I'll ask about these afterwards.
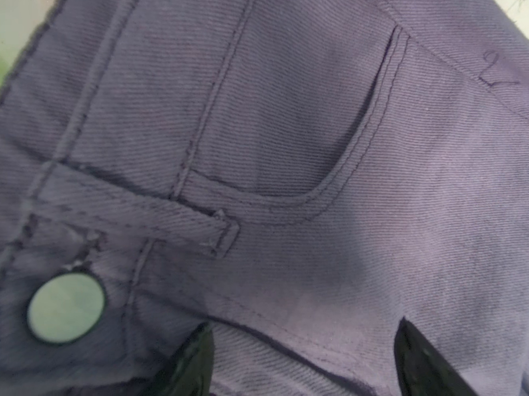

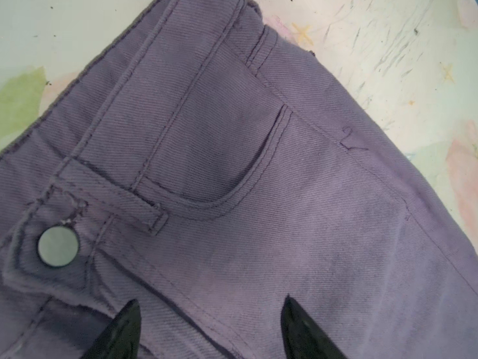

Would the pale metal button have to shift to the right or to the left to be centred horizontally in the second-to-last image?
Right
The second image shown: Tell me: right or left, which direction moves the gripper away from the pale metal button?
Right
